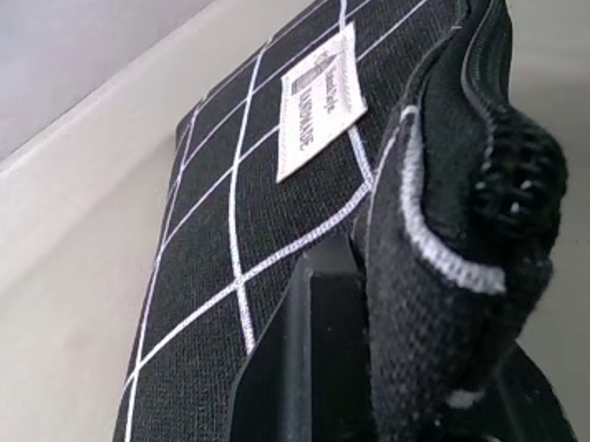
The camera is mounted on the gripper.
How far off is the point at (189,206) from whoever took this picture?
about 169 millimeters

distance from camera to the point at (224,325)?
about 127 millimeters

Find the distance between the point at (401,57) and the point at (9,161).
about 167 millimeters

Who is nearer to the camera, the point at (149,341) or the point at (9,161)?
the point at (149,341)

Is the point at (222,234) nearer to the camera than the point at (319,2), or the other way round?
the point at (222,234)

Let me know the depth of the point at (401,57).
about 131 millimeters

